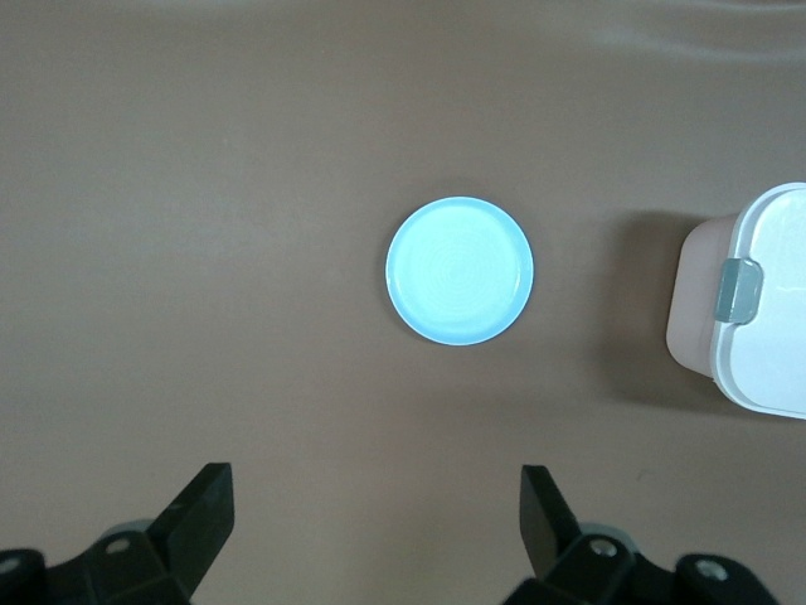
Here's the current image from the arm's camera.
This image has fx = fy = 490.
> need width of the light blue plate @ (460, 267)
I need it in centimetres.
18.7 cm
